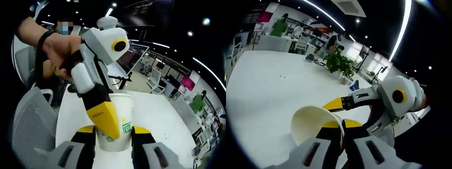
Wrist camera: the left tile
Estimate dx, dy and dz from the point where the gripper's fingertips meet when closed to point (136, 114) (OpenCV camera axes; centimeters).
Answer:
(13.8, 10.4, 31.5)

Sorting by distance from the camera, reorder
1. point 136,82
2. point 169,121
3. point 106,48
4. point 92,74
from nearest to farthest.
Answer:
point 92,74 → point 106,48 → point 169,121 → point 136,82

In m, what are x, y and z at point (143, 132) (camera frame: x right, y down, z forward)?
(0.043, 0.061, 0.088)

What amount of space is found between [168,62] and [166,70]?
2.269 feet

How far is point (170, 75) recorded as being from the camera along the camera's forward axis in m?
3.352

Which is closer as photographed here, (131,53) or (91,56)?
(91,56)

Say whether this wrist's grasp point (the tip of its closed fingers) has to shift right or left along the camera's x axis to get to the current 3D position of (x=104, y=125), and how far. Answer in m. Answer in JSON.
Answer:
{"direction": "left", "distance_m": 0.021}

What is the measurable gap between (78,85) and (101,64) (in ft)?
0.233

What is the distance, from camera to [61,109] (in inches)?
11.29

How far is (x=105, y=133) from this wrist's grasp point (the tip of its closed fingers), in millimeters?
47

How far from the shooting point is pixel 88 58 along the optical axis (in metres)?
0.084

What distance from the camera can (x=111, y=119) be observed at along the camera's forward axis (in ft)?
0.245

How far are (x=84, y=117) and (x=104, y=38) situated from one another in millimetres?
322

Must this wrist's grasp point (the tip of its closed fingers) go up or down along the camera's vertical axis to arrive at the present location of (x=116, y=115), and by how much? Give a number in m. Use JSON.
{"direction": "up", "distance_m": 0.025}

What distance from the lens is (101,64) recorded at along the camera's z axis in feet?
0.415

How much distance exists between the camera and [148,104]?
589 millimetres

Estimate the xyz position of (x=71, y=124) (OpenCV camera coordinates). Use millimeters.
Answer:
(-177, 147, 250)

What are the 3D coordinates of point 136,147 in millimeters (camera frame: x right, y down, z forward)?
(26, 67, 62)

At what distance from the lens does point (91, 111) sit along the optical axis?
74 mm

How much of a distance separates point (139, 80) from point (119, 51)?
3680mm

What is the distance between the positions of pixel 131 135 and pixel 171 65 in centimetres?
561.1

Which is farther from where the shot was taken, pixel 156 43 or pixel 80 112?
pixel 156 43

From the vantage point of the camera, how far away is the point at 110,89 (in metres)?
0.120

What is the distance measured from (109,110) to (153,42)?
512.0 centimetres

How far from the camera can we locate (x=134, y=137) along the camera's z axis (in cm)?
8.0

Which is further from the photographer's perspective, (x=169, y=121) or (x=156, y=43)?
(x=156, y=43)

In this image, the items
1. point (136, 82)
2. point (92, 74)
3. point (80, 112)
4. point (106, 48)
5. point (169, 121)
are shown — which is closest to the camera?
point (92, 74)
